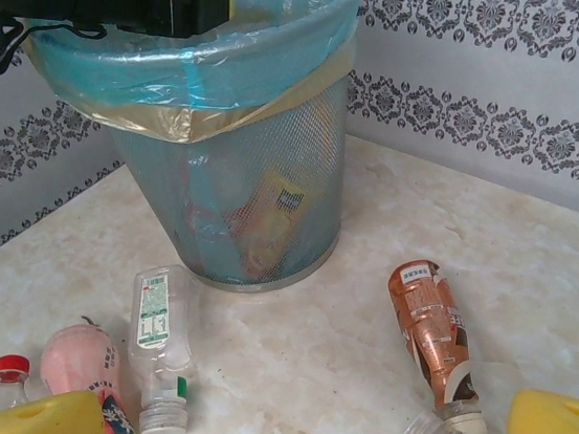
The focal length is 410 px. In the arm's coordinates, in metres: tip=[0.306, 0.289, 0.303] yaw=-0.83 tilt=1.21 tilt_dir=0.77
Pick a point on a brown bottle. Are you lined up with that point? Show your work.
Brown bottle: at (433, 326)
Spot straight below the gripper: below the image
Error right in the image ~ 0.097 m
Error up in the image ~ 0.167 m
Image right, in the arm's axes = (cos(yaw), sin(yaw)) = (cos(-0.83), sin(-0.83)) = (0.675, -0.738)
Image up, in the arm's axes = (-sin(yaw), cos(yaw)) = (0.738, 0.675)
Move = error right * image right + error up * image up = 0.097 * (0.675, -0.738) + 0.167 * (0.738, 0.675) = (0.189, 0.041) m
New position = tip + move = (0.306, 0.289) + (0.189, 0.041) = (0.495, 0.330) m
Length of the move = sqrt(0.189**2 + 0.041**2) = 0.193 m
Lined up (within 0.02 m)? 0.193 >= 0.02, so no
